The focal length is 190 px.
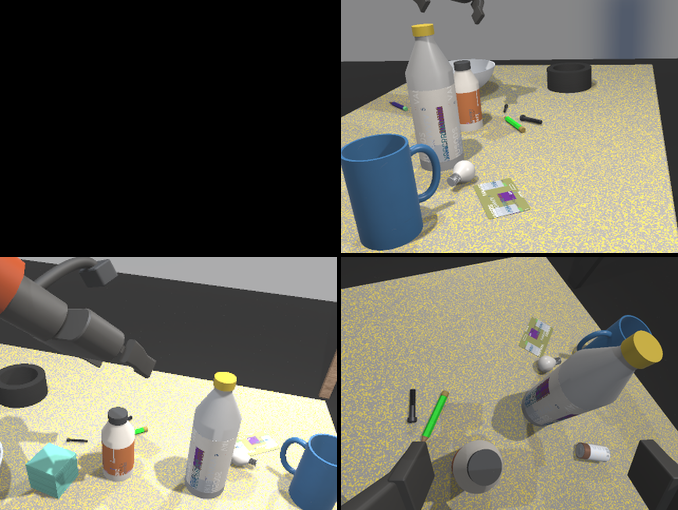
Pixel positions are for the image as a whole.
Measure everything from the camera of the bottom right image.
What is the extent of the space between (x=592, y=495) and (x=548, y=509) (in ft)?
0.269

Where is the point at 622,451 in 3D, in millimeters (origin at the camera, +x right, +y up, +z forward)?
(215, -128, 369)

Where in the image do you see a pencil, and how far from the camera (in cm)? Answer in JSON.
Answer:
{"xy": [434, 416], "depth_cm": 28.3}

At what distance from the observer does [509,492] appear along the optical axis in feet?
0.936

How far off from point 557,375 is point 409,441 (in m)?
0.220

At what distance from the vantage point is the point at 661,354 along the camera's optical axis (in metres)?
0.162

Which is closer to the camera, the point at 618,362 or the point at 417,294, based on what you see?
the point at 618,362

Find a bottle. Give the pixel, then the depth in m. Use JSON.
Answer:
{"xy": [478, 466], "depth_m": 0.170}

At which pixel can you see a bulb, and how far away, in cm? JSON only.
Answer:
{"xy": [547, 363], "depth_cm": 35.2}

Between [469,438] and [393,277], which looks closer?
[469,438]

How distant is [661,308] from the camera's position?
2.229 metres

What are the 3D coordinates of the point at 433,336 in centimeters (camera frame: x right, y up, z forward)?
(-13.2, 8.1, 33.7)

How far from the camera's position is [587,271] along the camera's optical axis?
5.566ft

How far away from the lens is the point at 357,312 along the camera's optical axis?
0.313 meters

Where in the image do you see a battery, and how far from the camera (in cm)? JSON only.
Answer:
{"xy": [592, 452], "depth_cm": 32.0}

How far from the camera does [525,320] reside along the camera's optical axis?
411mm

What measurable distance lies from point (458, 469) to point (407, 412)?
14.1 cm

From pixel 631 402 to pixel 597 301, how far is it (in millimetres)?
1820

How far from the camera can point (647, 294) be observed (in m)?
2.237

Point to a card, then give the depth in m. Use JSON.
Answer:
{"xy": [536, 337], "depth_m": 0.403}

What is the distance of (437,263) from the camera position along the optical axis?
150.0 centimetres

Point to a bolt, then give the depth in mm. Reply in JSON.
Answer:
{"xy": [412, 407], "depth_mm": 278}

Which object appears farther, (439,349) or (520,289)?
(520,289)
